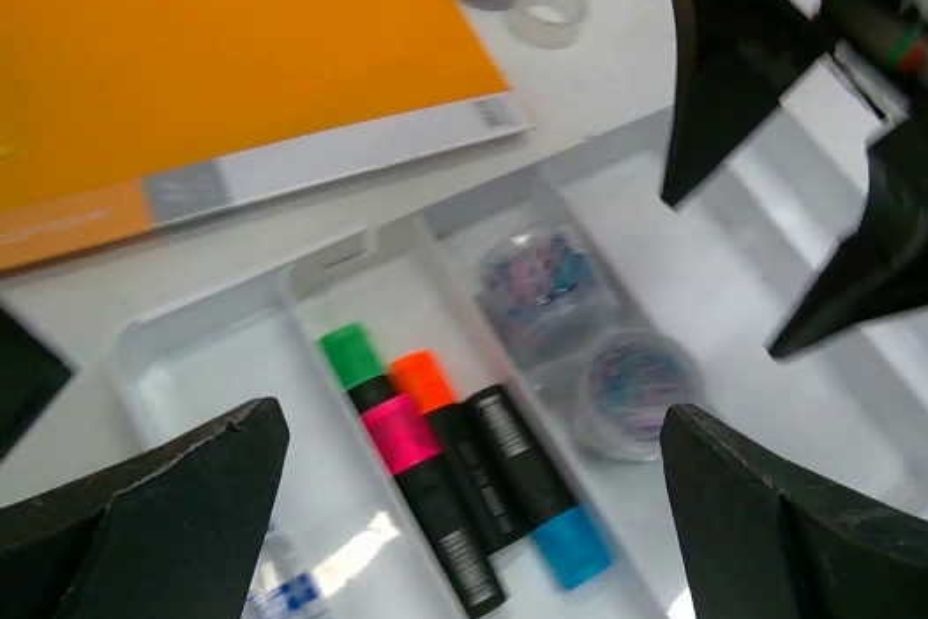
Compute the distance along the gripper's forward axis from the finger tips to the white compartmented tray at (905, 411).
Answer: 0.141 metres
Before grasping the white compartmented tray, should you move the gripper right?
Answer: yes
